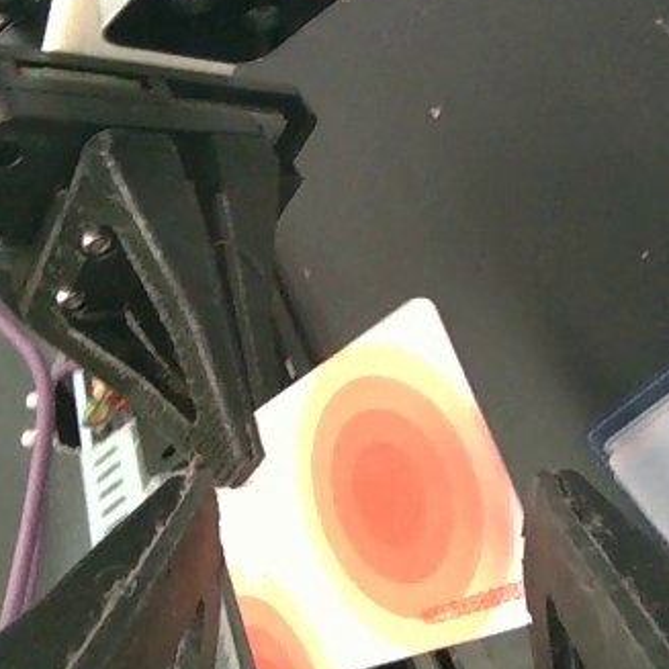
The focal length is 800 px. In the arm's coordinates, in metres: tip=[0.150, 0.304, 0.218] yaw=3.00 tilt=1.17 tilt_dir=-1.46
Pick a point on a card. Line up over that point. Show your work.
Card: pixel (373, 528)
Spot straight below the gripper: (504, 585)
Gap right in the picture ≈ -0.026 m
Gap up in the picture ≈ 0.013 m
Picture right, in the arm's axes = (cos(yaw), sin(yaw)) = (cos(3.00), sin(3.00)) = (-0.990, 0.141)
Picture up, in the arm's axes = (-sin(yaw), cos(yaw)) = (-0.141, -0.990)
Move = gap right × picture right + gap up × picture up = -0.026 × (-0.990, 0.141) + 0.013 × (-0.141, -0.990) = (0.024, -0.017) m
Target = tip + move = (0.150, 0.304) + (0.024, -0.017) = (0.174, 0.287) m
Length of the move = √(0.024² + (-0.017)²) = 0.029 m
Lined up already (within 0.02 m)? 0.029 ≥ 0.02, so no
